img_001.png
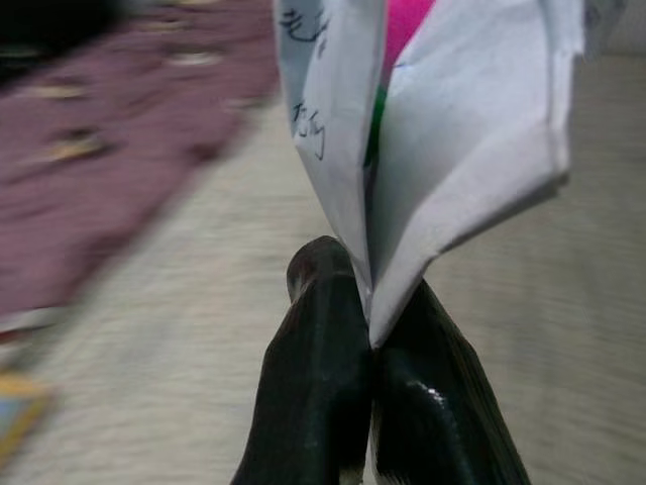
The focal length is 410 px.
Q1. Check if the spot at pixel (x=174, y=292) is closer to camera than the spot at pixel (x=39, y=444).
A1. Nope.

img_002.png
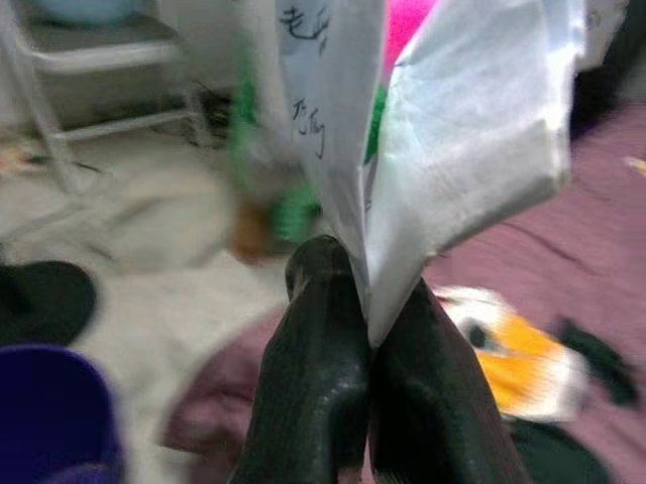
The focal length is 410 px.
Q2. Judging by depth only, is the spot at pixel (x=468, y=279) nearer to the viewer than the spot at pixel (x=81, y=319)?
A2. Yep.

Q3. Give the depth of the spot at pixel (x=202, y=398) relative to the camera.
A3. Depth: 17.2 inches.

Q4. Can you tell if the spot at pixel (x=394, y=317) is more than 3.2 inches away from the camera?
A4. Nope.

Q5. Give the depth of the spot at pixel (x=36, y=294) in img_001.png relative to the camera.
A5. Somewhere near 17.4 inches.

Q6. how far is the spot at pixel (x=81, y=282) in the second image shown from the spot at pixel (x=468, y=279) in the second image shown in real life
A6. Roughly 32.7 inches.

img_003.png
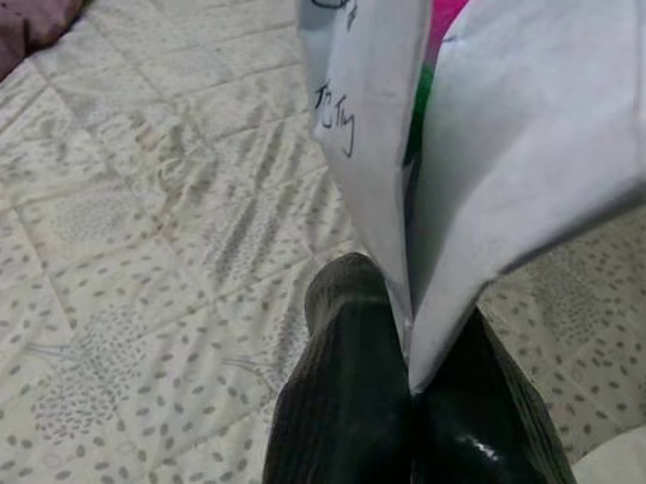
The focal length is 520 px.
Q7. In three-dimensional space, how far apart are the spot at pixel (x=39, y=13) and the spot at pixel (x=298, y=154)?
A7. ~15.8 inches

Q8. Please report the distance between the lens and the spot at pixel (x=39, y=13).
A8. Close to 26.9 inches.

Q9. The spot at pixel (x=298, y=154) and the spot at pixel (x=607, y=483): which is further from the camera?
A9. Probably the spot at pixel (x=298, y=154).

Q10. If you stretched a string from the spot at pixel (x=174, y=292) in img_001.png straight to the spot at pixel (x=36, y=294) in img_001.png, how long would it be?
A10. They're about 5.5 inches apart.

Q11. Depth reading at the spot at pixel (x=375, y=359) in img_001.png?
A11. 2.5 inches from the camera.

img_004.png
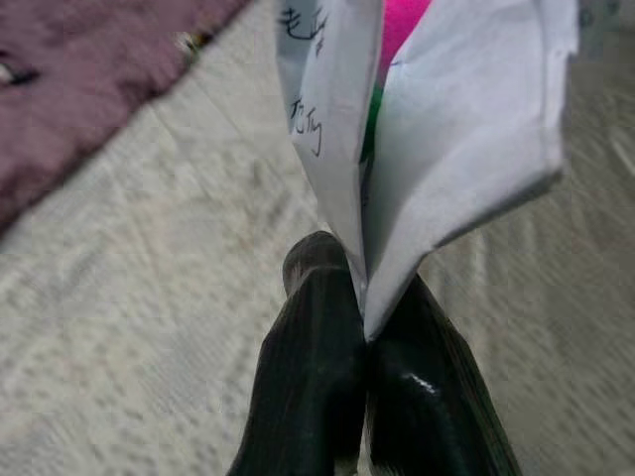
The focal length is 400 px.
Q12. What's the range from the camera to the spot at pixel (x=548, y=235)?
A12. Estimated at 20.7 inches.

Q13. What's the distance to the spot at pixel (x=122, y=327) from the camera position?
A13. Roughly 15.4 inches.

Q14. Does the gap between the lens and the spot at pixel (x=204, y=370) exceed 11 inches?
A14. Yep.

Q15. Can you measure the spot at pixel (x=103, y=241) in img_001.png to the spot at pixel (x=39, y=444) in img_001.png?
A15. Estimated: 9.0 inches.

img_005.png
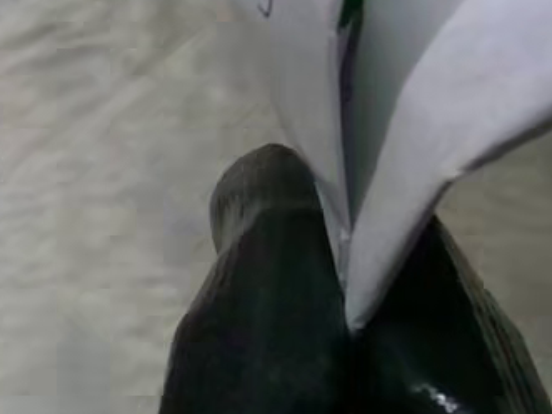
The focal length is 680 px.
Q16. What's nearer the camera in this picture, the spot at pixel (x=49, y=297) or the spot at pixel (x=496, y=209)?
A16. Closer: the spot at pixel (x=49, y=297)

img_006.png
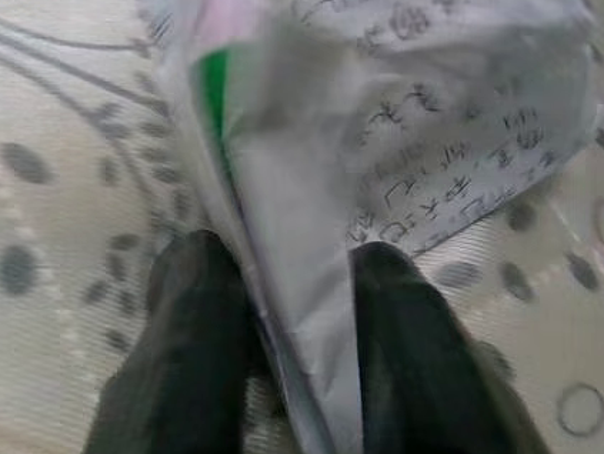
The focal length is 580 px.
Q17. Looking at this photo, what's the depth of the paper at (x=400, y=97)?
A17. 3.8 inches, roughly.

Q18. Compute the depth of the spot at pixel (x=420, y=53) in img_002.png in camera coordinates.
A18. Looks like 2.4 inches.

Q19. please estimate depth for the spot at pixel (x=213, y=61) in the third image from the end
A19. 30.1 inches or so.

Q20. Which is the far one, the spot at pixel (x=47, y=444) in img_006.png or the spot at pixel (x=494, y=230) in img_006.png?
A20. The spot at pixel (x=494, y=230) in img_006.png is deeper.

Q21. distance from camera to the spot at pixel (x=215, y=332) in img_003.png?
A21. The spot at pixel (x=215, y=332) in img_003.png sits about 16.2 inches away.

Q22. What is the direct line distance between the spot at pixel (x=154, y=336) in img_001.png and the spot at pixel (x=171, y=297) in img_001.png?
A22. roughly 2.1 inches

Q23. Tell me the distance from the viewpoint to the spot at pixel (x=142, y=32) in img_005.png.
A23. The spot at pixel (x=142, y=32) in img_005.png sits about 22.3 inches away.

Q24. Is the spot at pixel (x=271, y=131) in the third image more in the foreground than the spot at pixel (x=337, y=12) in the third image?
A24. Nope.

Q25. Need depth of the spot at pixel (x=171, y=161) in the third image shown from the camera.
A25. I'd say 21.6 inches.

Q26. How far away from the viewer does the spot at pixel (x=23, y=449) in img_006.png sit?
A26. I'd estimate 2.8 inches.

